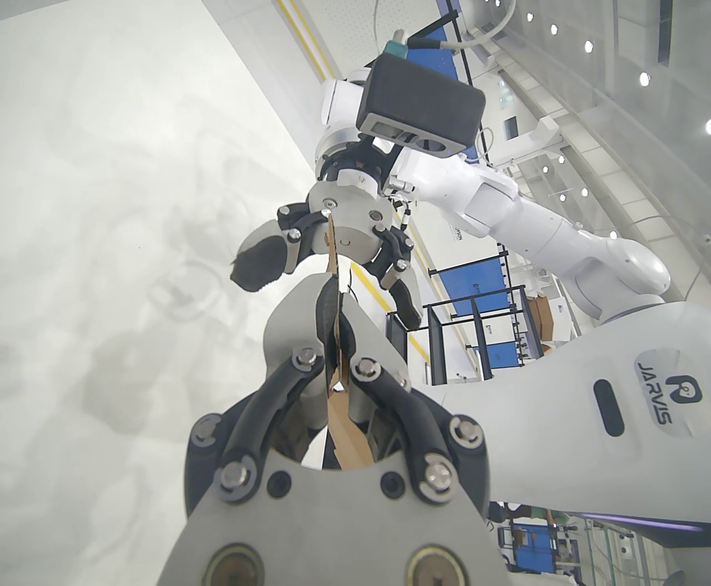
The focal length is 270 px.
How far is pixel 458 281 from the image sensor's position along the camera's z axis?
388.7 cm

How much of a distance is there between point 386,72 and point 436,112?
34 mm

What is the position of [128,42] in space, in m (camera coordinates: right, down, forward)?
(-0.247, -0.299, 0.276)

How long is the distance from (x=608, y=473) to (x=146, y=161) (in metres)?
0.636

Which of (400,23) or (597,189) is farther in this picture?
(597,189)

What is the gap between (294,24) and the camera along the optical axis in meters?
2.045

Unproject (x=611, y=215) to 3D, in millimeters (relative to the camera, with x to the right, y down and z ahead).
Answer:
(4180, -1261, 3797)

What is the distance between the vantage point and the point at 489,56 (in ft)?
16.209

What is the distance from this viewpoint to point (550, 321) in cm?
164.7

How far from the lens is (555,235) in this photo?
456mm

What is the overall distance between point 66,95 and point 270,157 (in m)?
0.297

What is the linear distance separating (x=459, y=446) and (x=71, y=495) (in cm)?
27.2

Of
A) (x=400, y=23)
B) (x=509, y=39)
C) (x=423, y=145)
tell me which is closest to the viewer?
(x=423, y=145)

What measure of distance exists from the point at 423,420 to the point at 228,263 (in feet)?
1.107

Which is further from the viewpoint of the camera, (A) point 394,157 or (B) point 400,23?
(B) point 400,23

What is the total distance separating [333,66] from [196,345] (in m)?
2.983

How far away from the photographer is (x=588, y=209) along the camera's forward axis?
13.736ft

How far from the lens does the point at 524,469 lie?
1.234ft

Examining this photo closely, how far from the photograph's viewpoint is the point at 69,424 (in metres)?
0.184

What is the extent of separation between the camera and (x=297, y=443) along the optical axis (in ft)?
0.277

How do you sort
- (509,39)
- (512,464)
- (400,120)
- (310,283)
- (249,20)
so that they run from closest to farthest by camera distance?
(310,283)
(400,120)
(512,464)
(249,20)
(509,39)

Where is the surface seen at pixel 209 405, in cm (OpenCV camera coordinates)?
(-14.3, 11.8, 28.8)

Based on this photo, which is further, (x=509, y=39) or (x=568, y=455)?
(x=509, y=39)
